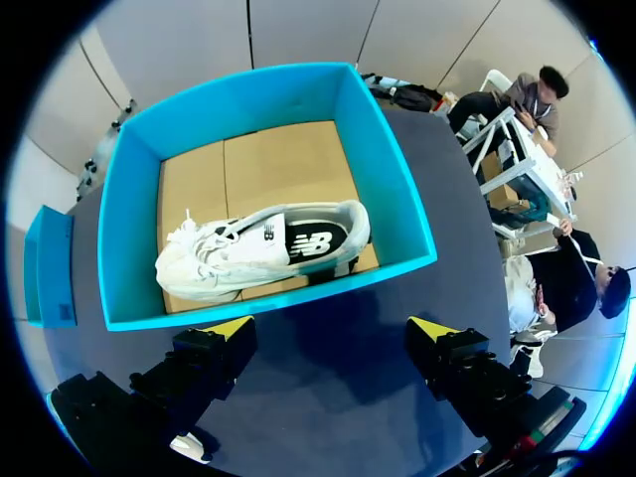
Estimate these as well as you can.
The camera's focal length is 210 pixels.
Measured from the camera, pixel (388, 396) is 0.282 m away.
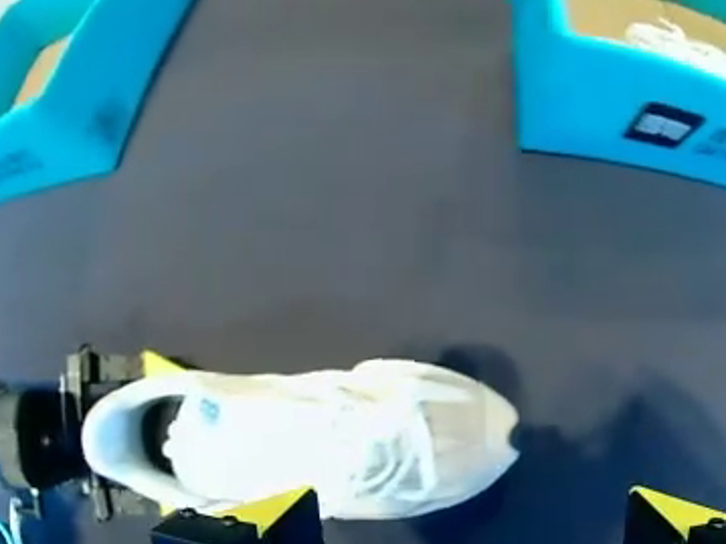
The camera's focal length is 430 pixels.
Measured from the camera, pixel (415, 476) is 0.210 m away.
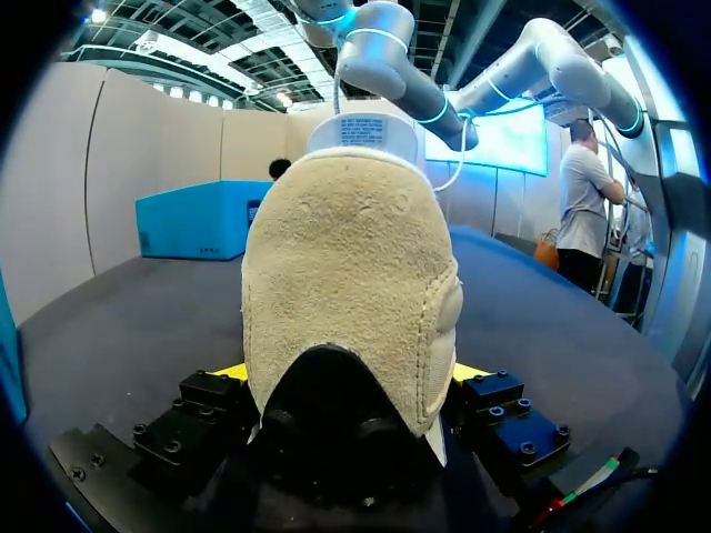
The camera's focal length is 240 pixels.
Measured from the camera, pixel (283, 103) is 4.102 m away.
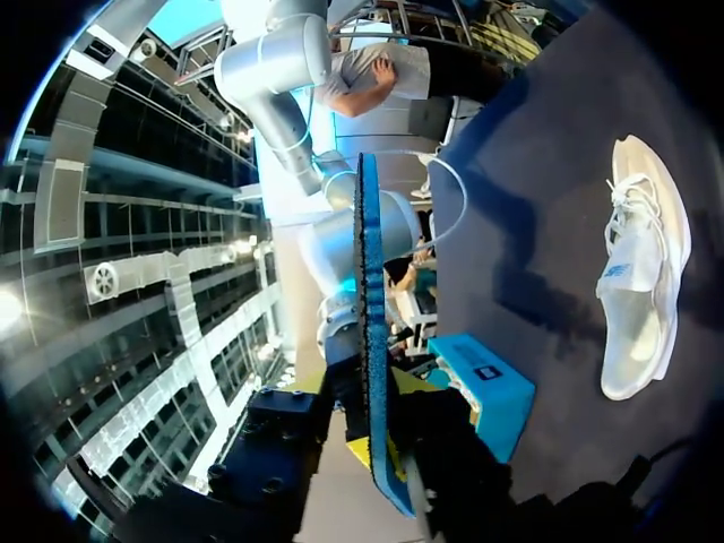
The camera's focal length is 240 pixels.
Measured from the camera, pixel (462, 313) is 0.754 m away.
